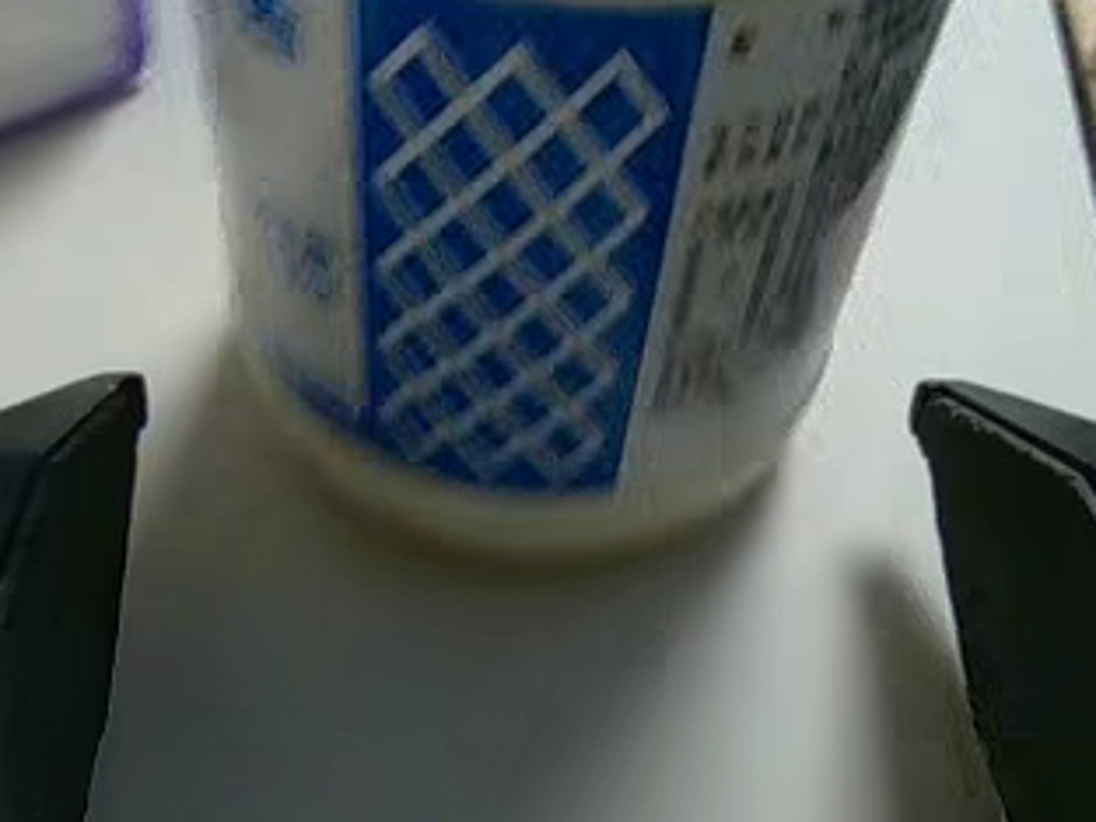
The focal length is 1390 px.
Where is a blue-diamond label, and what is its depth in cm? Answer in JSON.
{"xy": [548, 243], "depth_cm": 8.9}
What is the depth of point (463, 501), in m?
0.109
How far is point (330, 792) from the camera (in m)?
0.104
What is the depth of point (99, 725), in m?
0.093
